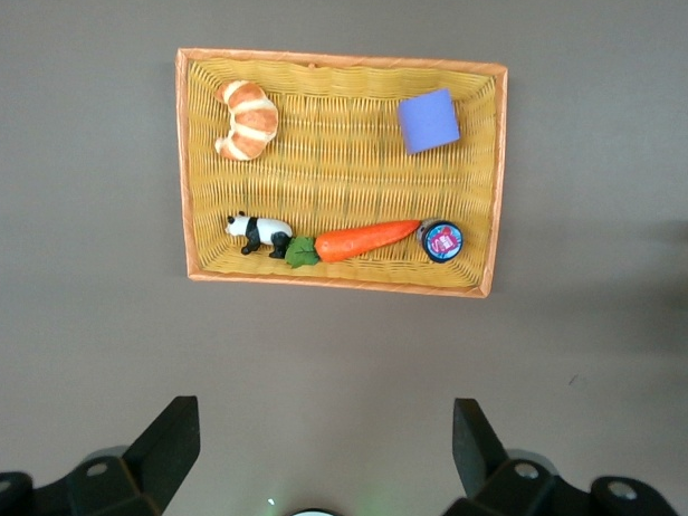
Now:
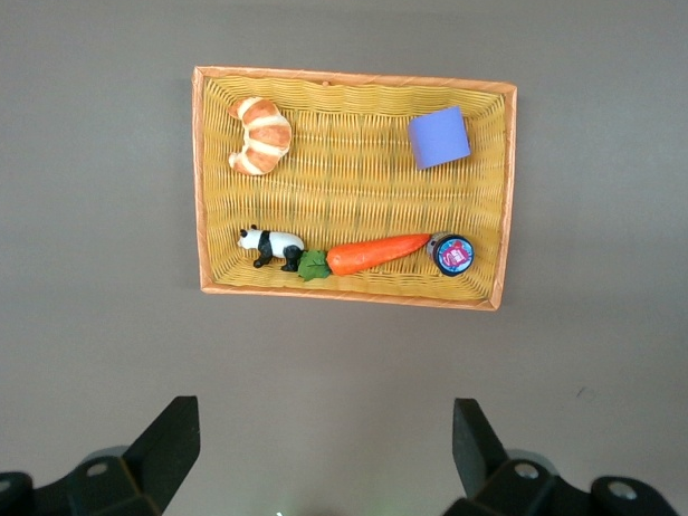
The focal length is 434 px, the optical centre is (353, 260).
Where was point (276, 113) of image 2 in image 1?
[262, 96]
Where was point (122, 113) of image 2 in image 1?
[106, 97]
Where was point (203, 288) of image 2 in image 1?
[190, 275]
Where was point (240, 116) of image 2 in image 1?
[226, 100]
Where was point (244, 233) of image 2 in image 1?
[231, 220]
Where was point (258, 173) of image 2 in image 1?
[245, 159]
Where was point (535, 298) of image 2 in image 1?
[527, 286]
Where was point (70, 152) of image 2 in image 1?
[55, 137]
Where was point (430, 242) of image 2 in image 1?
[420, 229]
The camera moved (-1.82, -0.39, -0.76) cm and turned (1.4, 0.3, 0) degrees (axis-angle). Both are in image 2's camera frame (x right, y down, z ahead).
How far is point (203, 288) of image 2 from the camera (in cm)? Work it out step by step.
Match in image 1: (190, 275)
Lens distortion: small
With the camera's turn undone = (190, 275) rotated by (-1.4, -0.3, 0) degrees = (187, 286)
Shift in x = 187 − 203 = -16 px
Pixels from centre = 187 − 353 = -166 px
Depth = (focal length × move right − pixels from centre × move ahead) ÷ shift = (434 × (-1.82) − (-166) × (-0.76)) ÷ (-16) = (-789.88 − 126.16) ÷ (-16) = -916.04 ÷ (-16) = 57.3 cm
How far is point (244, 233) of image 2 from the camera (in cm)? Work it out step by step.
Match in image 1: (231, 220)
Lens distortion: small
With the camera's turn undone = (231, 220) rotated by (-1.4, -0.3, 0) degrees = (229, 231)
Shift in x = 229 − 244 = -15 px
Pixels from centre = 229 − 353 = -124 px
Depth = (focal length × move right − pixels from centre × move ahead) ÷ shift = (434 × (-1.82) − (-124) × (-0.76)) ÷ (-15) = (-789.88 − 94.24) ÷ (-15) = -884.12 ÷ (-15) = 58.9 cm
